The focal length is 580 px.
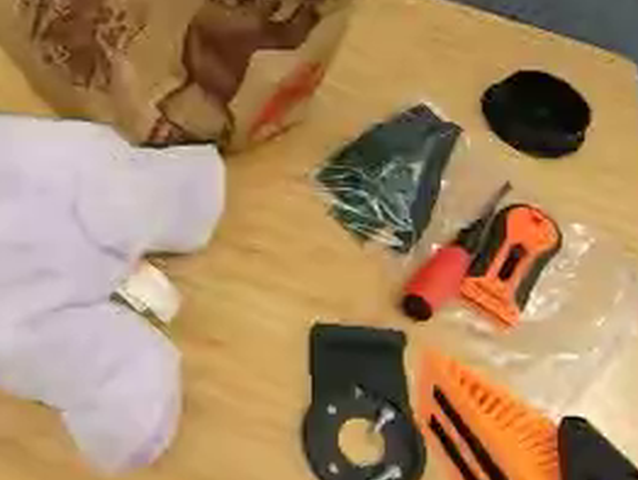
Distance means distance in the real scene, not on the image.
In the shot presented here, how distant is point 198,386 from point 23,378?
117 mm

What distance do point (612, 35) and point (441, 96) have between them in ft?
0.84

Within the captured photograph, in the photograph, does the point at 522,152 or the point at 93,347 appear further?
the point at 522,152

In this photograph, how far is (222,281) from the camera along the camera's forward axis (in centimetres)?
39.7

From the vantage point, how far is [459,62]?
1.950 feet

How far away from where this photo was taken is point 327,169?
0.47 meters

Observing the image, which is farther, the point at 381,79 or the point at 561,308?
the point at 381,79

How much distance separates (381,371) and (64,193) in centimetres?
22.9

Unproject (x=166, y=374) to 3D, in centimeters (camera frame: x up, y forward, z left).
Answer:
(-7.0, 29.1, 7.9)

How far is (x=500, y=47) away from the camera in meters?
0.62

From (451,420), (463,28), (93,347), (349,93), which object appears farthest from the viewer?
(463,28)

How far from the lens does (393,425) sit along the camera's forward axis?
0.38m

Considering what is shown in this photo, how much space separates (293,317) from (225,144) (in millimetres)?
128

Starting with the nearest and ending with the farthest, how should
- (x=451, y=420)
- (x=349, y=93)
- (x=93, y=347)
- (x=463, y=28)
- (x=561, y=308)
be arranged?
(x=451, y=420) < (x=93, y=347) < (x=561, y=308) < (x=349, y=93) < (x=463, y=28)

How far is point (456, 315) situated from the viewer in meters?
0.44

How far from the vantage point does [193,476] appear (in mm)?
327

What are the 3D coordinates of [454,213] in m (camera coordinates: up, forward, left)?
(0.020, 0.486, -0.100)

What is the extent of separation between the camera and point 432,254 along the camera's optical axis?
45.9cm

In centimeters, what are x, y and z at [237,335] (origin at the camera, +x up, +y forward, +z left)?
(-6.3, 38.1, 5.5)

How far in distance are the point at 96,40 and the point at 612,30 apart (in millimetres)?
563

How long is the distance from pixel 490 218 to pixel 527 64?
214mm

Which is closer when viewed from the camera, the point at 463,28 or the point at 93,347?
the point at 93,347

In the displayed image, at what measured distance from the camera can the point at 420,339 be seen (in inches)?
16.54
